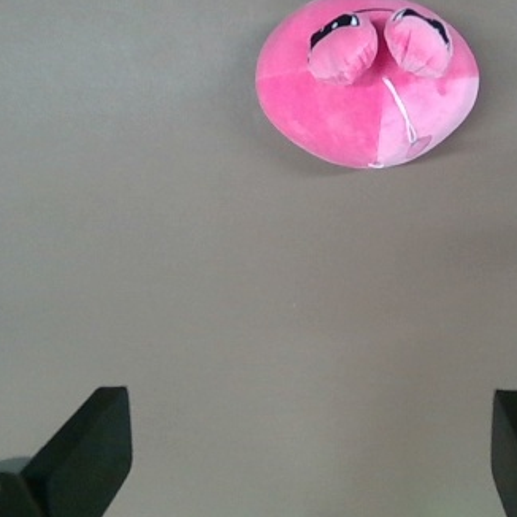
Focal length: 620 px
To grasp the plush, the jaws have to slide right.
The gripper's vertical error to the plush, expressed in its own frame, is 5 inches up.
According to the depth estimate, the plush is 19 inches from the camera.
